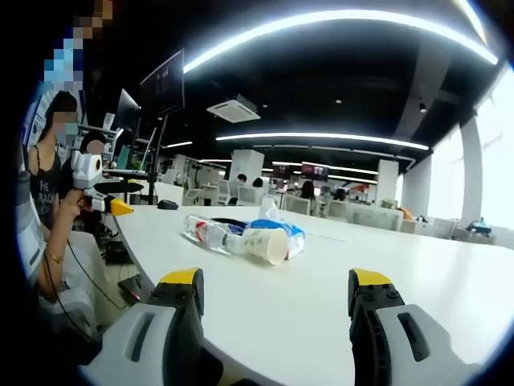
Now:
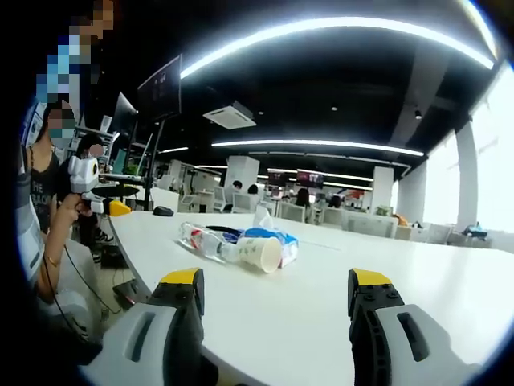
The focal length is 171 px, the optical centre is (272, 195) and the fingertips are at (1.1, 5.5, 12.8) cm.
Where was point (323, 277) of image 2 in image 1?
[329, 269]
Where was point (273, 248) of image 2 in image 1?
[279, 240]
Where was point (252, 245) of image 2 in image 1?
[258, 236]
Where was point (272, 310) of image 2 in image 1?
[279, 303]
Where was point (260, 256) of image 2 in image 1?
[266, 247]
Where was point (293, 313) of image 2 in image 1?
[300, 305]
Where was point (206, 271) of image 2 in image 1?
[210, 265]
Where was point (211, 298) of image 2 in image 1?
[216, 290]
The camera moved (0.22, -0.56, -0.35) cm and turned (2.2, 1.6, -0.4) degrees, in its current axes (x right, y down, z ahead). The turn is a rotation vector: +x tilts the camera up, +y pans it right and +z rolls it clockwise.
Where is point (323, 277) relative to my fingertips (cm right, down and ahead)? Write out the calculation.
In image 1: (329, 269)
Lens distortion: too large to triangulate
Depth by eye ≈ 33.5 cm
Right of the camera ≈ 11.1 cm
Down from the camera ≈ 18.2 cm
From the fingertips = (right, down, depth) - fingertips = (11.1, 18.2, 33.5) - (1.1, 5.5, 12.8) = (10.0, 12.7, 20.7) cm
Between the fingers? no
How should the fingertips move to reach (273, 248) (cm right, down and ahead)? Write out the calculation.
In image 1: (279, 240)
Lens distortion: small
Without the rotation = (279, 240) rotated by (-2.2, -1.6, 0.4) degrees = (274, 247)
Disparity in x = 274 - 273 = 1 px, too small to triangulate
Depth by eye ≈ 34.2 cm
Right of the camera ≈ 0.1 cm
Down from the camera ≈ 11.0 cm
From the fingertips = (right, down, depth) - fingertips = (0.1, 11.0, 34.2) - (1.1, 5.5, 12.8) = (-1.0, 5.5, 21.4) cm
Between the fingers? no
